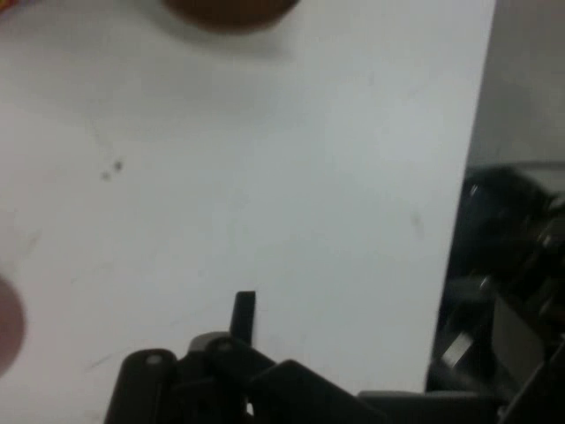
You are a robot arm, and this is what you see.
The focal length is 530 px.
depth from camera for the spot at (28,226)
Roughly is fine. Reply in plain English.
0.40 m, roughly.
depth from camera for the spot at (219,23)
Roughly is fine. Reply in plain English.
0.43 m, roughly.
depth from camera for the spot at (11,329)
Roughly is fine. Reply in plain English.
0.38 m, roughly.
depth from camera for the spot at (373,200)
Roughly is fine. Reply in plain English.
0.45 m, roughly.
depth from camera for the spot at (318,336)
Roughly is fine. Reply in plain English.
0.42 m, roughly.
